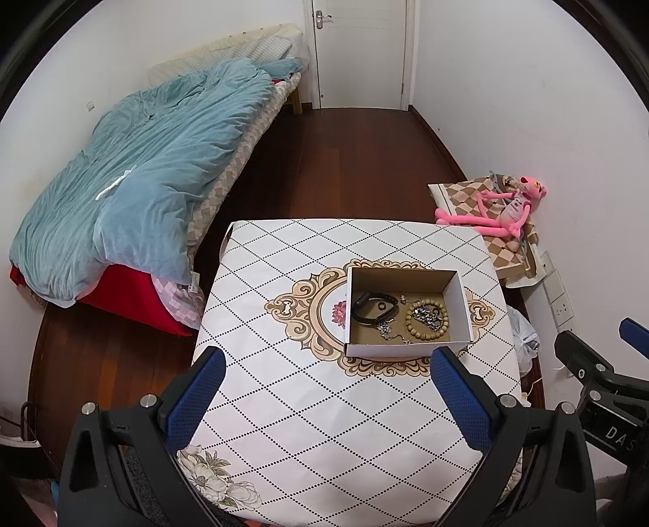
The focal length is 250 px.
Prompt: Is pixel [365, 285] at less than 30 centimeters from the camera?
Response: no

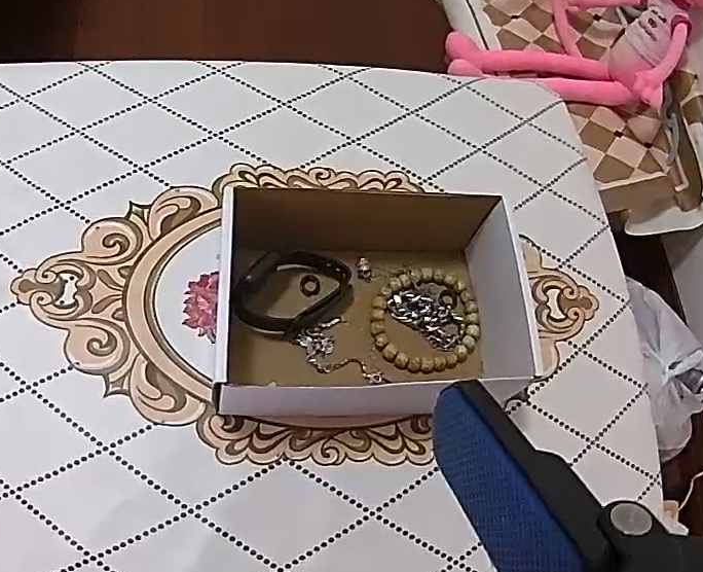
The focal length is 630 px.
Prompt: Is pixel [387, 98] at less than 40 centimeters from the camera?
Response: no

